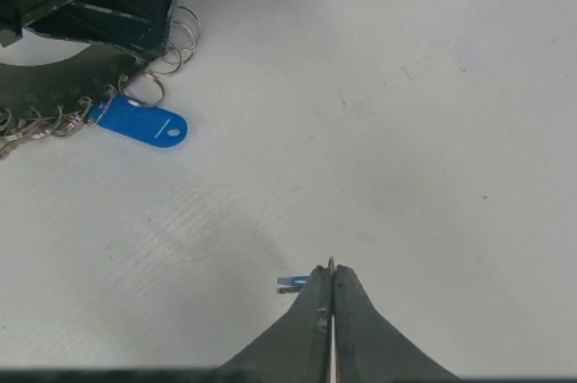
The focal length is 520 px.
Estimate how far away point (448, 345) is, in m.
0.288
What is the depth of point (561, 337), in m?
0.307
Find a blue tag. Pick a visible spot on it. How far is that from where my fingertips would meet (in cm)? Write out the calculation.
Where the fingertips would meet: at (332, 278), depth ≈ 14.9 cm
Blue tag: at (156, 127), depth ≈ 25.6 cm
Forward = object depth - fingertip depth = 25.6 - 14.9 = 10.7 cm
Right of the fingertips ≈ -8.8 cm
Down from the fingertips ≈ -6.2 cm
Straight-line distance = √(forward² + right² + down²) = √(10.7² + (-8.8)² + (-6.2)²) = 15.2 cm
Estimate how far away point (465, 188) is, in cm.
30.2
